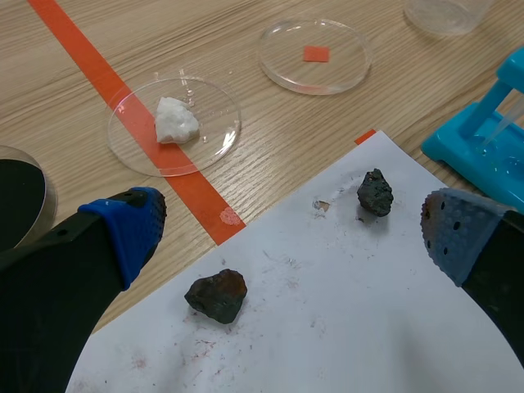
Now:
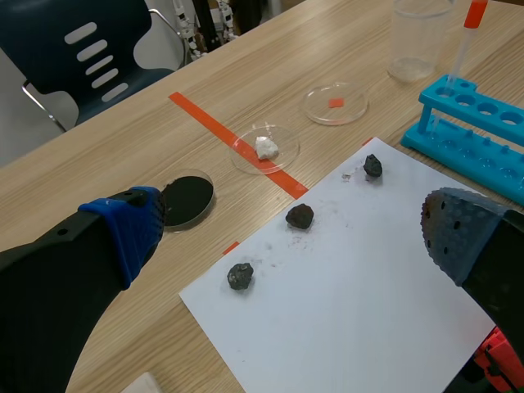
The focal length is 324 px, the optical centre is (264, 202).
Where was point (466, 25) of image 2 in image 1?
out of view
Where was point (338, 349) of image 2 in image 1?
out of view
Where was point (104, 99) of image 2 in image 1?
out of view
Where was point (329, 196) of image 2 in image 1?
[284, 245]
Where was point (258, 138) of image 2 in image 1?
[163, 101]
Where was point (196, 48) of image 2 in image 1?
out of view
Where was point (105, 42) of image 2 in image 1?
out of view
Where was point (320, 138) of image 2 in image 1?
[281, 117]
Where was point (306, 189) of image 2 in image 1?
[241, 223]
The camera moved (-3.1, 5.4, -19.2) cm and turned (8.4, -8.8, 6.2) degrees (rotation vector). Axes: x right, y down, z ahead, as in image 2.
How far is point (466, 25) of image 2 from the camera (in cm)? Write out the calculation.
Match in image 1: out of view, so can't triangulate
Estimated depth ≈ 28.5 cm
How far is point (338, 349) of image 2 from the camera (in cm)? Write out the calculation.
Match in image 1: out of view, so can't triangulate
Estimated depth ≈ 26.5 cm
